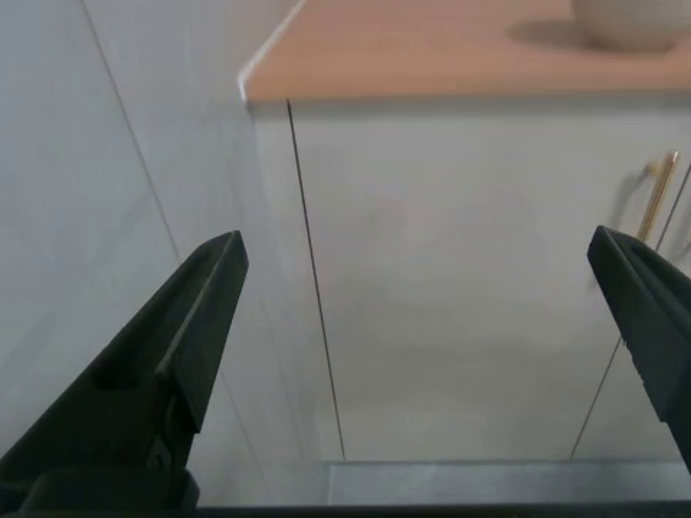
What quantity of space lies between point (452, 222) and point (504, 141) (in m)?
0.083

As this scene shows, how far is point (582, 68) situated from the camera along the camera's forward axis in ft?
1.161

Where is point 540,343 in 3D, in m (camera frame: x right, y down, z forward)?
(0.212, 0.092, 0.491)

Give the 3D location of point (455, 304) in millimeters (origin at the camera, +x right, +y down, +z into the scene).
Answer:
(113, 46, 471)

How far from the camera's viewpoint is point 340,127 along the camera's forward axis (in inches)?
14.84

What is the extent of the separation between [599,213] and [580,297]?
97 mm

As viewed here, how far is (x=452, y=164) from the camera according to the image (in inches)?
15.12

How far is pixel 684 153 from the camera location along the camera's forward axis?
35.9 cm

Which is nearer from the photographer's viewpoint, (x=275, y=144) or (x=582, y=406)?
(x=275, y=144)

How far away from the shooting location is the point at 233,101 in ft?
1.208

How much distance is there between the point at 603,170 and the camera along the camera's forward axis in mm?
374

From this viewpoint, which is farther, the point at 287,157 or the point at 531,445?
the point at 531,445

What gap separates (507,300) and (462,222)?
105mm

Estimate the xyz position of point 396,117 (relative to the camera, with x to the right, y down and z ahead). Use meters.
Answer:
(0.040, -0.110, 0.365)

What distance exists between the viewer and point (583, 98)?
339 millimetres

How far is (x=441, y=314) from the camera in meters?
0.482

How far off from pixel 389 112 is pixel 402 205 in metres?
0.083

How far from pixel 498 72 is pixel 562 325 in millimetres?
267

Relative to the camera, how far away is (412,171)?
391mm

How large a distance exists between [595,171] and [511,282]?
12.9 cm

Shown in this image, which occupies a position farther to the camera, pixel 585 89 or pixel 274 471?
pixel 274 471
